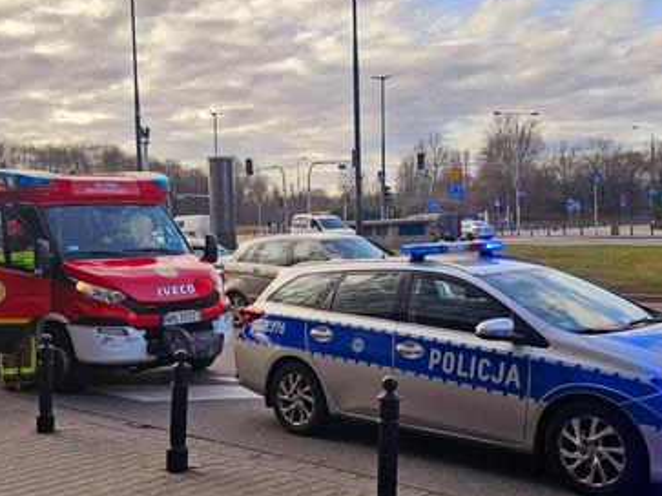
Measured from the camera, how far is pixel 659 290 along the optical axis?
63.8 feet

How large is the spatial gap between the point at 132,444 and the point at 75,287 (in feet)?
9.51

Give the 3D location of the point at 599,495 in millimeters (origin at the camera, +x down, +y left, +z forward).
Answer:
(1549, -1680, 5803)

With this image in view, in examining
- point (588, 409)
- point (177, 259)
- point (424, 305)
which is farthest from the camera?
point (177, 259)

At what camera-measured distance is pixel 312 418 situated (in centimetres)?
763

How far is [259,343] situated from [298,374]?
52cm

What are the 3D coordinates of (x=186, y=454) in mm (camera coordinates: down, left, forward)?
(1475, 1026, 6615)

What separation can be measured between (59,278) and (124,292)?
869 mm

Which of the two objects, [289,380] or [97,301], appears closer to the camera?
[289,380]

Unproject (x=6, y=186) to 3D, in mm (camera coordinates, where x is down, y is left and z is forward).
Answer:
(-690, 3683, 10651)

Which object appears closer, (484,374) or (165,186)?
(484,374)

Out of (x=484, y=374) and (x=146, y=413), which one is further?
(x=146, y=413)

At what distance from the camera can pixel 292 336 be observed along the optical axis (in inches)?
308

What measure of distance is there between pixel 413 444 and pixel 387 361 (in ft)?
2.68

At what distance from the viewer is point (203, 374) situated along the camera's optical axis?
11.0 metres

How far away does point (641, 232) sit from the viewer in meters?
67.8

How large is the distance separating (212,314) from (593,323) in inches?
200

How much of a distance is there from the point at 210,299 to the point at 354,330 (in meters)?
3.46

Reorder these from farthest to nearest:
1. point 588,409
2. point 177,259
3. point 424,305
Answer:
point 177,259 → point 424,305 → point 588,409

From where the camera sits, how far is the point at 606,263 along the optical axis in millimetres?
27368

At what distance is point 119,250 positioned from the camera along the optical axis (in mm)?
10755

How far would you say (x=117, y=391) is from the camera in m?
10.2

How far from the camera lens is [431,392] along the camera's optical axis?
6.74 m
